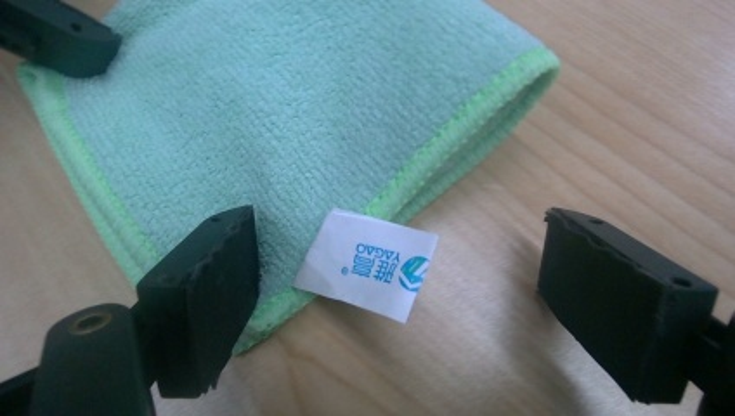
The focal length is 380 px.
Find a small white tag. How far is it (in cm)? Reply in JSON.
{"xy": [368, 257], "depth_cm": 10.1}
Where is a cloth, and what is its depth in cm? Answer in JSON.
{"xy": [299, 108], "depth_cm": 11.6}
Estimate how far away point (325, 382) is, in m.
0.100
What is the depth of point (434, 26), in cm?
10.6
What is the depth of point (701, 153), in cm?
11.6
